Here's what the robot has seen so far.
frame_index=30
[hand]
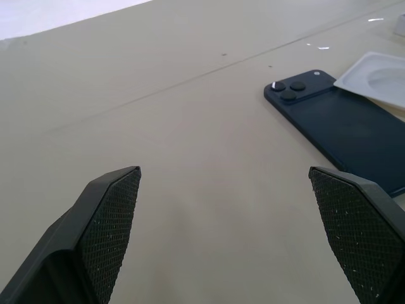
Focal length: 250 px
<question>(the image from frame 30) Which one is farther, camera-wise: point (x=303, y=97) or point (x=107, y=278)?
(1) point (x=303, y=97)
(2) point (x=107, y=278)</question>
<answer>(1) point (x=303, y=97)</answer>
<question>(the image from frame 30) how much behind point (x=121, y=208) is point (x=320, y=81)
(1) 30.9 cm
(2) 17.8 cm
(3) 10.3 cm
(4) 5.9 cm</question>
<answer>(2) 17.8 cm</answer>
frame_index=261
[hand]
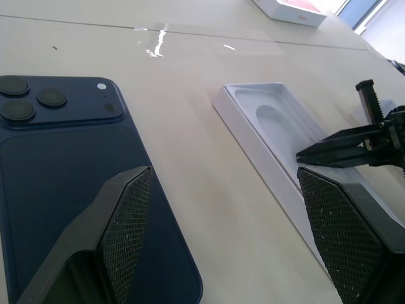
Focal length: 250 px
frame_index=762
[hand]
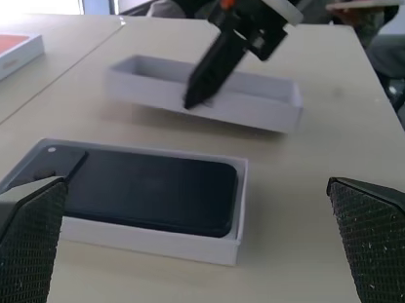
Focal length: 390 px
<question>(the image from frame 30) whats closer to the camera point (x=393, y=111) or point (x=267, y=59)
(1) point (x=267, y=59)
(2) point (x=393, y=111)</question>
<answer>(2) point (x=393, y=111)</answer>
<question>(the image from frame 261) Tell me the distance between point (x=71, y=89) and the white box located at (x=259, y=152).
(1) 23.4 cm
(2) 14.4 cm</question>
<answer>(2) 14.4 cm</answer>
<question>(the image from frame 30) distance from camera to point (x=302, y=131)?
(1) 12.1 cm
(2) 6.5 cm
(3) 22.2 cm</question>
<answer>(3) 22.2 cm</answer>
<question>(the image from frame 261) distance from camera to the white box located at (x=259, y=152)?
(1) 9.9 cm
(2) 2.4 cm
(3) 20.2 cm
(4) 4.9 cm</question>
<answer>(3) 20.2 cm</answer>
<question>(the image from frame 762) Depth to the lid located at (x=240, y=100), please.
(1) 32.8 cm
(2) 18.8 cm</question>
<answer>(1) 32.8 cm</answer>
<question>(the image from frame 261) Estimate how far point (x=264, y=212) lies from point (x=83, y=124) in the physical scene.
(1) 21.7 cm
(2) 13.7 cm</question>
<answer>(2) 13.7 cm</answer>
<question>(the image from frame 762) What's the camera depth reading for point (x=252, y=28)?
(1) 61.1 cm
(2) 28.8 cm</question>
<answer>(2) 28.8 cm</answer>
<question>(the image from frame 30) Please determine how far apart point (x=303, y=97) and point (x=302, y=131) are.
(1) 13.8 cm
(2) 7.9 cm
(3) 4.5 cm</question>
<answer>(3) 4.5 cm</answer>
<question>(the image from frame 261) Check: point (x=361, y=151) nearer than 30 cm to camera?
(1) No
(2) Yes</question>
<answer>(2) Yes</answer>
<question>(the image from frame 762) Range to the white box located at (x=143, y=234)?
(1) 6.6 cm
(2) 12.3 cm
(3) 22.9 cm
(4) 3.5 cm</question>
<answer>(3) 22.9 cm</answer>
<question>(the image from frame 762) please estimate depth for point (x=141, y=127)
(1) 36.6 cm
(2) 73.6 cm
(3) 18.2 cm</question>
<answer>(1) 36.6 cm</answer>
